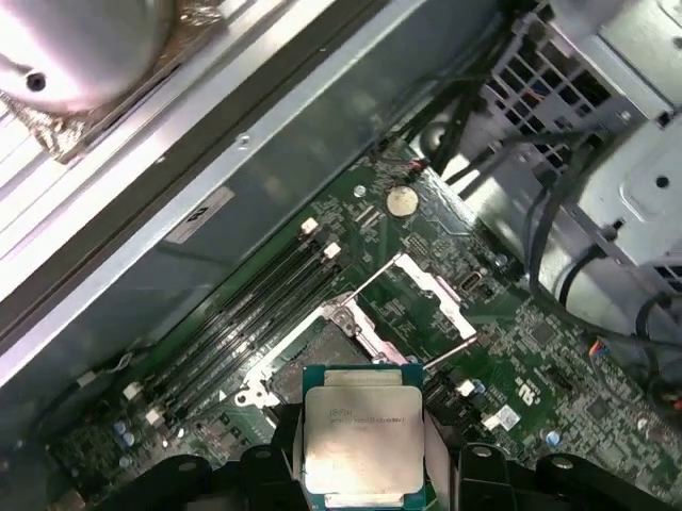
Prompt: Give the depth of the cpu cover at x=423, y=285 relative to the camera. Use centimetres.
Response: 26.4

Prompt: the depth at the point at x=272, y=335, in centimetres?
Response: 26.9

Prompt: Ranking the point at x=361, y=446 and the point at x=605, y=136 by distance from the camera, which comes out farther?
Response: point at x=605, y=136

